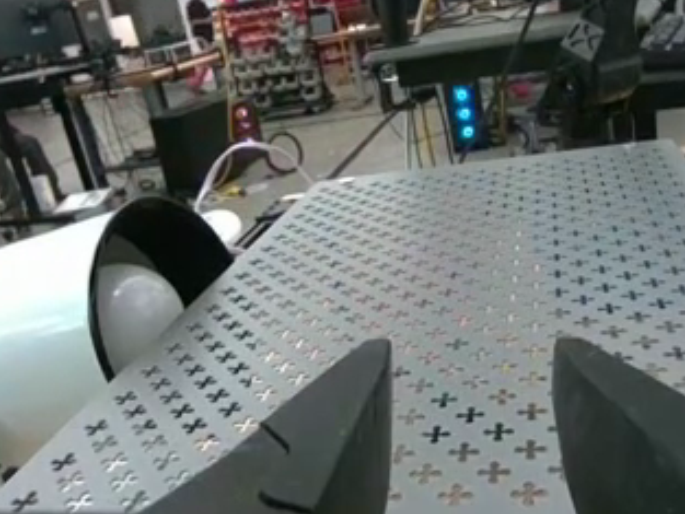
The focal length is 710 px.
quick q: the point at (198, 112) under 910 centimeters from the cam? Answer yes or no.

yes

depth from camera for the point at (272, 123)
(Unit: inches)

211.7 inches

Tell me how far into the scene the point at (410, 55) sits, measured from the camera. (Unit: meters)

1.172 meters

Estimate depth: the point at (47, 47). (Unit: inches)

162.0 inches

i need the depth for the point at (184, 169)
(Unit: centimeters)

479.6 centimeters

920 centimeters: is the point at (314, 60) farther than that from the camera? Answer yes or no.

no

